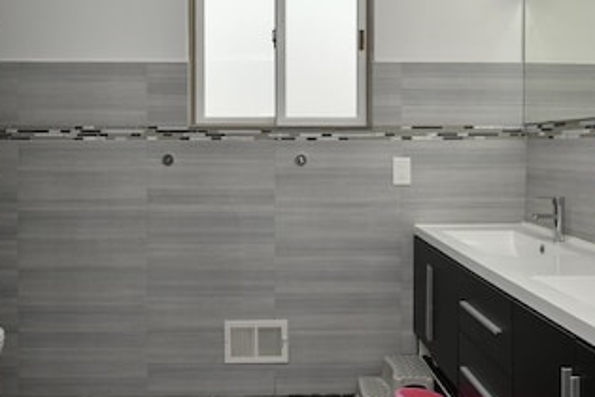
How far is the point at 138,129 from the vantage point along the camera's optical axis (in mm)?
2780

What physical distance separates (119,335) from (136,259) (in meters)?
0.37

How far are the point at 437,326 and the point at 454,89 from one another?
43.8 inches

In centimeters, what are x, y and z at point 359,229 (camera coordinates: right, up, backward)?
(30, -14, -285)

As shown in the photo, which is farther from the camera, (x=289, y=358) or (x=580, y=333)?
(x=289, y=358)

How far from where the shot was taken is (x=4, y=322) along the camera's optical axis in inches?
111

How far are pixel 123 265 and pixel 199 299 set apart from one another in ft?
1.28

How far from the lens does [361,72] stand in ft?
9.42

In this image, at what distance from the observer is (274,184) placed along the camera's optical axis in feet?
9.25

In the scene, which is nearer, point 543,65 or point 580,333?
point 580,333

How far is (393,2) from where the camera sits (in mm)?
2783

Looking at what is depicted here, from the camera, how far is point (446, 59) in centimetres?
282

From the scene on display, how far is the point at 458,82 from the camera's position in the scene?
2.83 metres

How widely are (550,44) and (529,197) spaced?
72 centimetres

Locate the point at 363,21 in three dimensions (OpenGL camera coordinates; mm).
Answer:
(321, 864, -2843)

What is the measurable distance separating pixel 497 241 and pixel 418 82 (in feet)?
2.70

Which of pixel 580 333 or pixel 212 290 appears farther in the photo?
pixel 212 290

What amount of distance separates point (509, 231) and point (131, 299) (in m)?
1.79

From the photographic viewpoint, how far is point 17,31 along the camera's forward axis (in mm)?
2727

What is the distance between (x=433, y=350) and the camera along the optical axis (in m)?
2.60

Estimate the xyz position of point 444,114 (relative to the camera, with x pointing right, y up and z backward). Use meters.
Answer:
(0.71, 0.41, -2.84)
